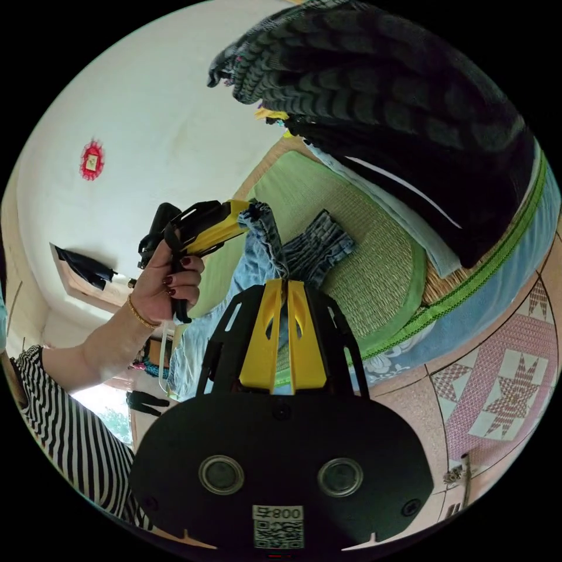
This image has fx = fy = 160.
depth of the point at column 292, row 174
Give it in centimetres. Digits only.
52.7
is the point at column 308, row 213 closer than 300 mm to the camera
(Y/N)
N.
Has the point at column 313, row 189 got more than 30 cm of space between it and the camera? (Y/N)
Y.
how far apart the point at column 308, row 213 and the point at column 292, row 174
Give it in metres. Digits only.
0.271
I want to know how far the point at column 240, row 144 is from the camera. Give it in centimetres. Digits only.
82.7
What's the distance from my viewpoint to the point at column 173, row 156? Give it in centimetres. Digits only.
74.1
